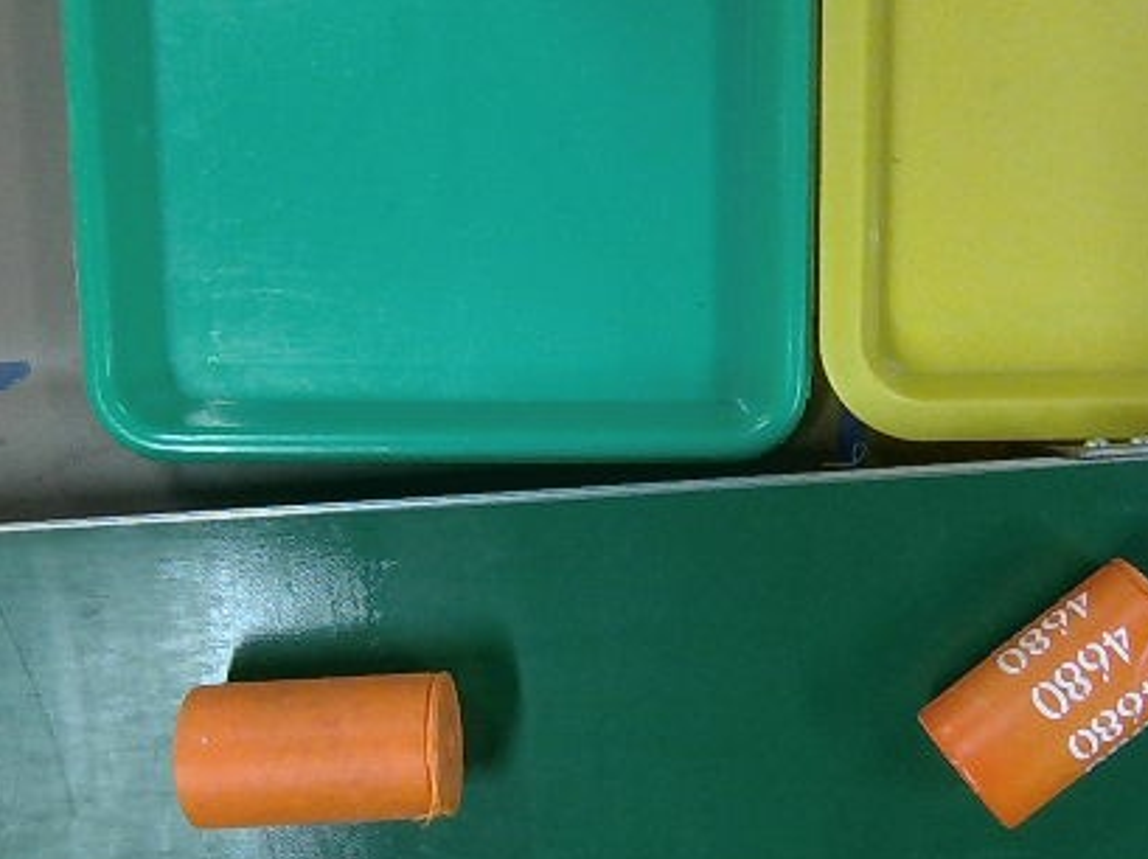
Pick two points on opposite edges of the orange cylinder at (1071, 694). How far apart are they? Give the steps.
True size ≈ 4.6 cm
Edges: (1022, 632), (1116, 751)
Size in pixels = √((1116 - 1022)² + (751 - 632)²) = 152 px
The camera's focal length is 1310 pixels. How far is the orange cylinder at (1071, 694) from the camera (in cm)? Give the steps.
Distance = focal length × true size / size in pixels = 1310 × 4.6 / 152 = 39.6 cm
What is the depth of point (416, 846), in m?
0.437
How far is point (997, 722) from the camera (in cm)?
40.0
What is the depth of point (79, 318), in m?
0.472
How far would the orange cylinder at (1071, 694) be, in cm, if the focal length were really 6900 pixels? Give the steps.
Distance = focal length × true size / size in pixels = 6900 × 4.6 / 152 = 208.8 cm
